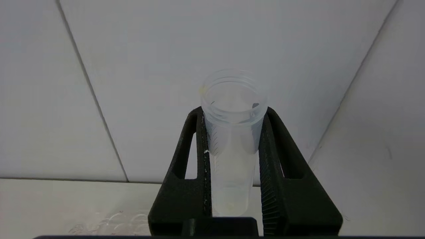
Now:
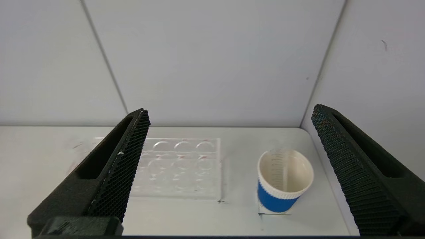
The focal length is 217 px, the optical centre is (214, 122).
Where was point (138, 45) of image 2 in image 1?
[141, 116]
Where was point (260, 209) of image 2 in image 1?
out of view
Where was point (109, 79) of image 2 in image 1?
[107, 143]
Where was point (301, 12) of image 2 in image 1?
[305, 97]
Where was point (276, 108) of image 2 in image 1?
hidden
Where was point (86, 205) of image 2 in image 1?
on the gripper
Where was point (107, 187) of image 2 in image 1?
on the gripper
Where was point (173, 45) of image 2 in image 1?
[177, 118]
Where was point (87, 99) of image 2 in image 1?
[81, 158]
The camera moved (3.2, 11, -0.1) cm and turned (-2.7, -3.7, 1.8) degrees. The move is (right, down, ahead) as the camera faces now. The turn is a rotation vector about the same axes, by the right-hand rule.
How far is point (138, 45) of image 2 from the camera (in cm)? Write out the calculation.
Match in image 1: (141, 116)
Lens distortion: small
Without the rotation = (141, 116) rotated by (2.7, 3.7, -1.8) degrees = (156, 108)
Shift in y = 108 − 45 = 63 px
Pixels from centre = 108 − 122 = -14 px
Depth = (focal length × move down − pixels from centre × move ahead) / shift = (217 × 11 − (-14) × (-0.1)) / 63 = (2387 − 1.4) / 63 = 2385.6 / 63 = 37.9 cm
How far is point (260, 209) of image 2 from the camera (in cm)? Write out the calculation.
Match in image 1: out of view, so can't triangulate
Estimated depth ≈ 35.3 cm
